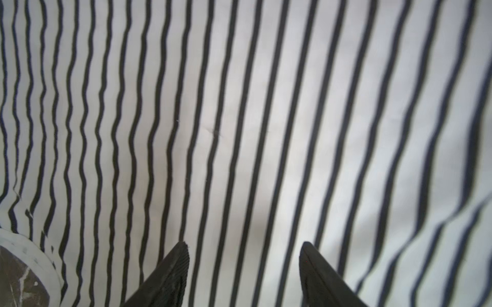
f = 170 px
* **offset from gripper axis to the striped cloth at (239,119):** 0.3 centimeters to the left, 4.9 centimeters up
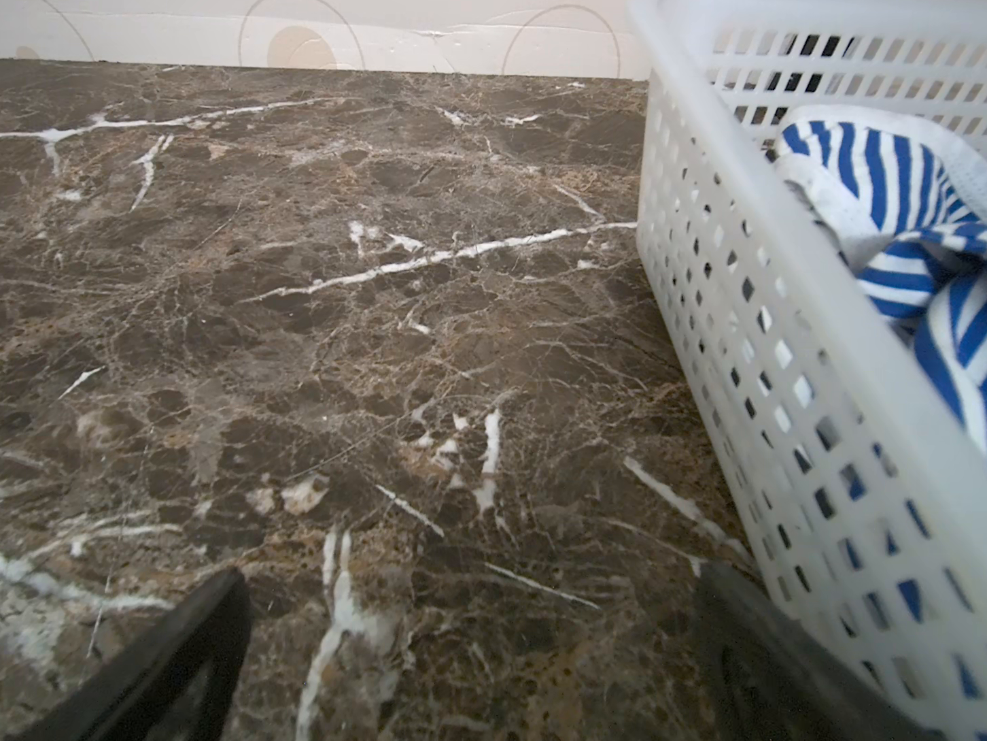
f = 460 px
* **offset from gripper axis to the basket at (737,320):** 8.2 centimeters to the right, 2.7 centimeters up
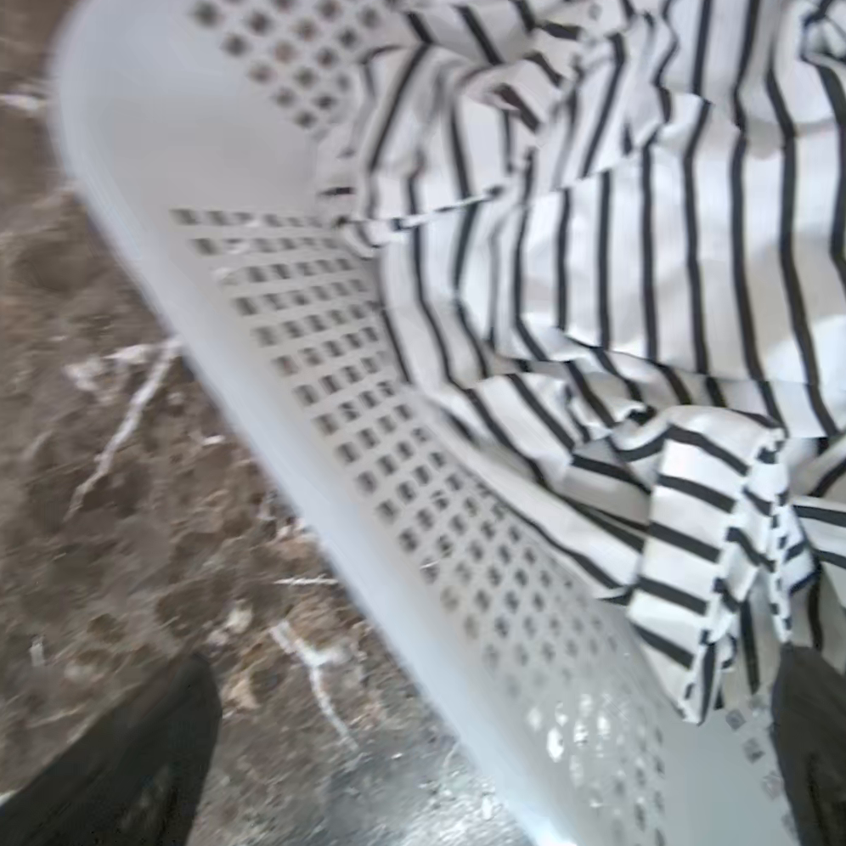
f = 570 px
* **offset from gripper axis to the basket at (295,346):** 6.3 centimeters to the left, 1.1 centimeters up
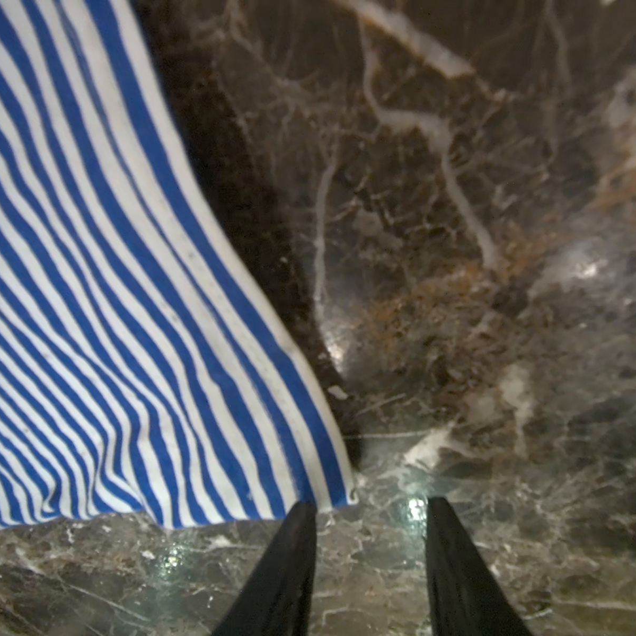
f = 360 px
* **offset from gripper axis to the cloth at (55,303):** 8.6 centimeters to the left, 4.7 centimeters up
